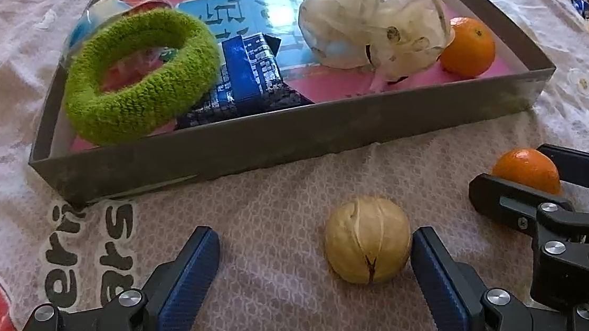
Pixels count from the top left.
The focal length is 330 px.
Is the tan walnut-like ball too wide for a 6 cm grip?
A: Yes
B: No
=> B
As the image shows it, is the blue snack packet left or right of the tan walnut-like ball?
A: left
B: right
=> A
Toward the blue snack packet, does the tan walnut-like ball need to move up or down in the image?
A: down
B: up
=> B
